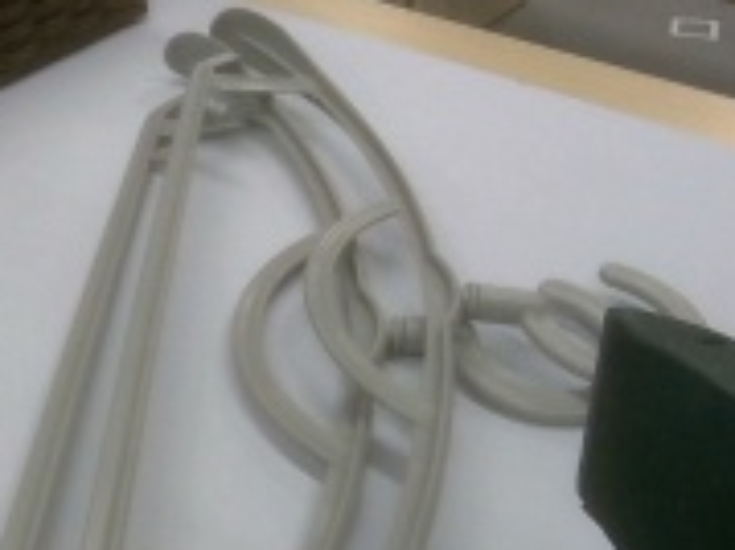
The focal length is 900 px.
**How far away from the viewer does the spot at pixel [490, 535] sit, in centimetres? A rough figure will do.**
26

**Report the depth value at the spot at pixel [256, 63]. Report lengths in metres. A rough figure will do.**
0.45

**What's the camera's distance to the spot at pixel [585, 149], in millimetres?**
433

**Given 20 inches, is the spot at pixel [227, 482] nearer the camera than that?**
Yes

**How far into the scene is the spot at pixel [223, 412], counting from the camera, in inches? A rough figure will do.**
11

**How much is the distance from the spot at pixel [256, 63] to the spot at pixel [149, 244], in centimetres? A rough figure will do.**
14

